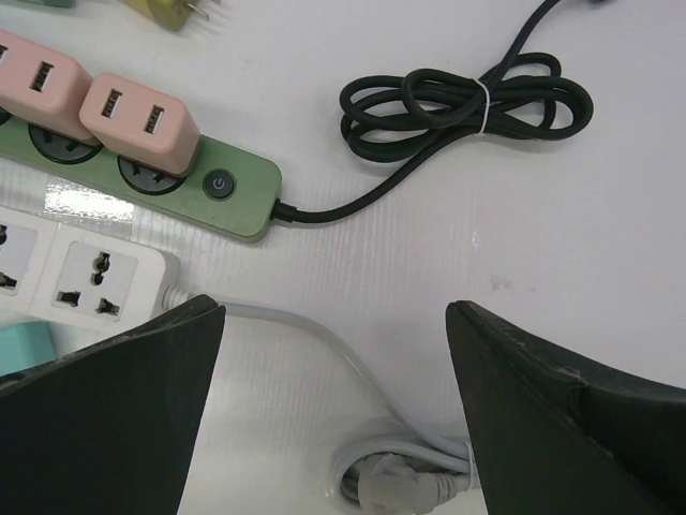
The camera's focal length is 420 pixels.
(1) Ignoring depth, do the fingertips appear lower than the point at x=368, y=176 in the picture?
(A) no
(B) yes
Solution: B
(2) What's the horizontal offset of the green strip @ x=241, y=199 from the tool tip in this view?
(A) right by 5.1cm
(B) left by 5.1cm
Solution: B
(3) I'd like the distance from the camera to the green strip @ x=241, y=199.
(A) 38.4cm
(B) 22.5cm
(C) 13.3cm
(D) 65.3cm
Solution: B
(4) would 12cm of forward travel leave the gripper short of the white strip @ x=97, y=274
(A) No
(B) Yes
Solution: A
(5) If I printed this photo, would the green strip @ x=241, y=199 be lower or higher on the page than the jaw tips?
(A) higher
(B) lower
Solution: A
